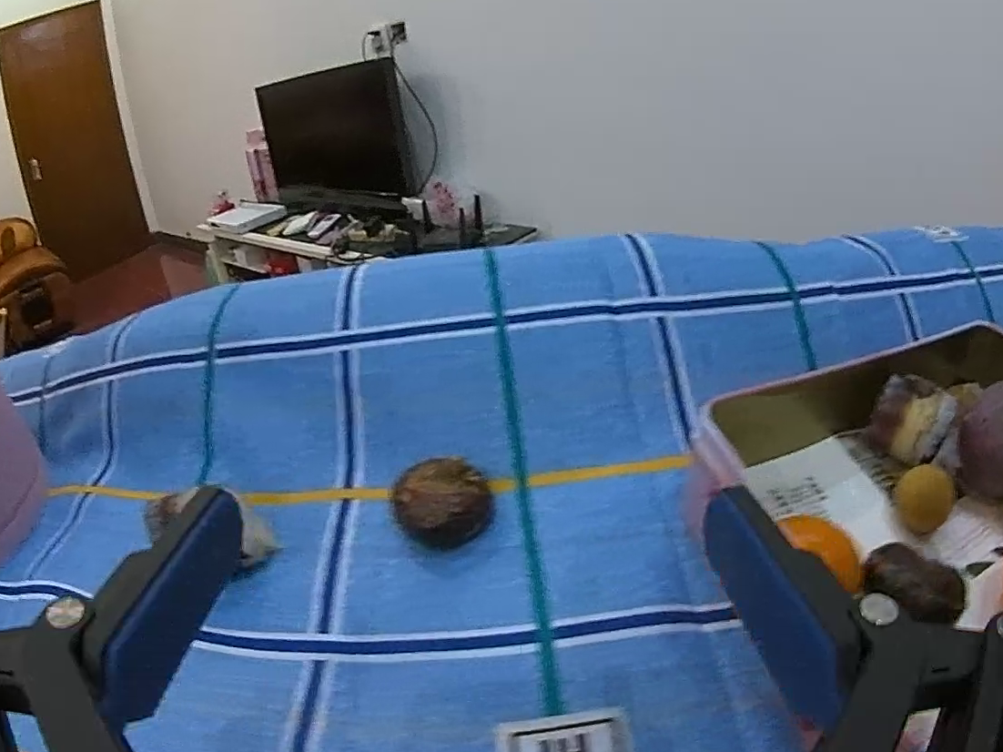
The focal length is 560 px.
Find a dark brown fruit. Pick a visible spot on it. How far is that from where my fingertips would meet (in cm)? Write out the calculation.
Where the fingertips would meet: at (470, 479), depth ≈ 13.1 cm
Dark brown fruit: at (439, 498), depth ≈ 20.6 cm
Forward = object depth - fingertip depth = 20.6 - 13.1 = 7.5 cm
Right of the fingertips ≈ -1.2 cm
Down from the fingertips ≈ 2.8 cm
Distance = √(forward² + right² + down²) = √(7.5² + (-1.2)² + 2.8²) = 8.1 cm
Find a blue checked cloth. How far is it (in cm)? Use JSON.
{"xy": [317, 740], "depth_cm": 13.5}
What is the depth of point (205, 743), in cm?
13.0
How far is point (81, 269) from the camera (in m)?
3.508
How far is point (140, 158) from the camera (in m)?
3.615
